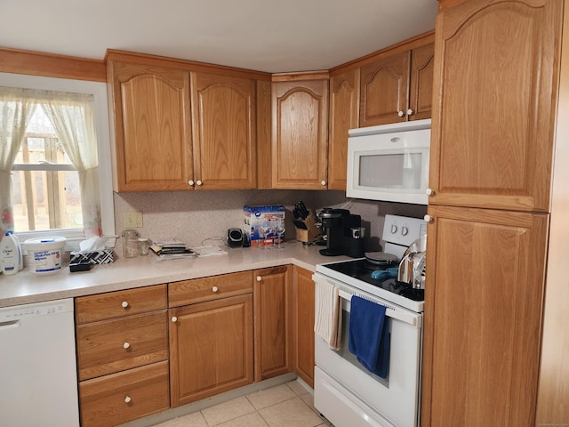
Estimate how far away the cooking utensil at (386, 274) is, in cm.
186.3
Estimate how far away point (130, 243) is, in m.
2.436
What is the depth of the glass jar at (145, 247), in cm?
245.9
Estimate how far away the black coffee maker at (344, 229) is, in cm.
243.9
